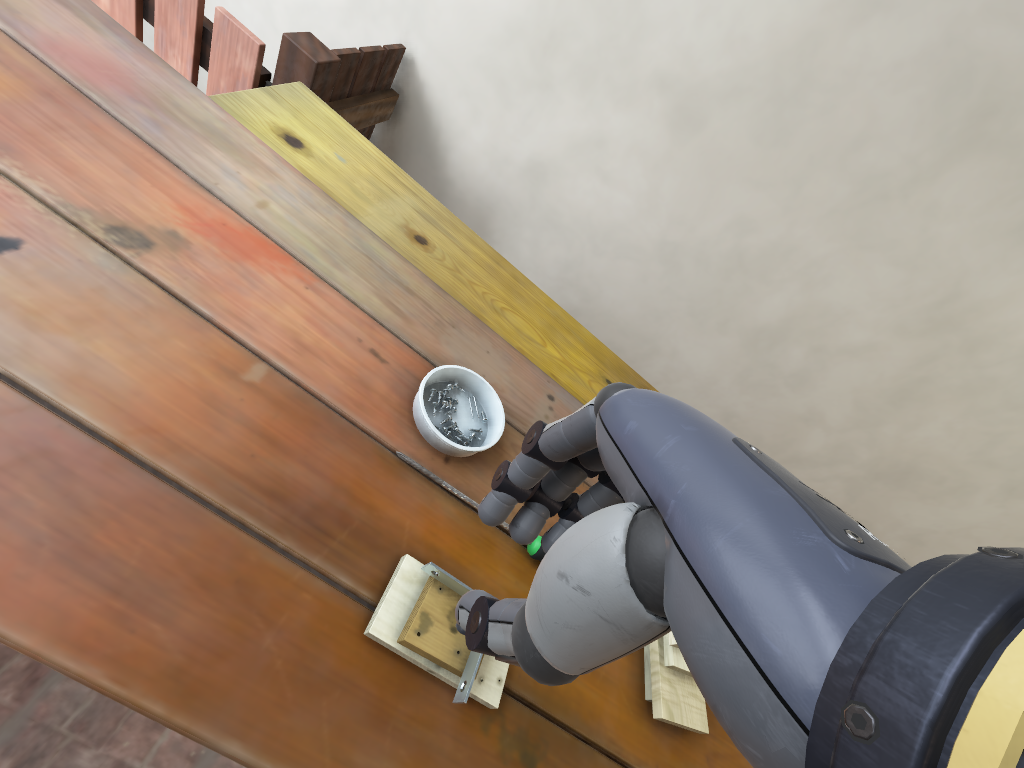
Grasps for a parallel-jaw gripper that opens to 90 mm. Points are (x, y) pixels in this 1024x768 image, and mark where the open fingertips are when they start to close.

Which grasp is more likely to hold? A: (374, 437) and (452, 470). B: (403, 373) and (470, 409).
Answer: B

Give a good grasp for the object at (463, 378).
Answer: [[403, 420], [465, 416]]

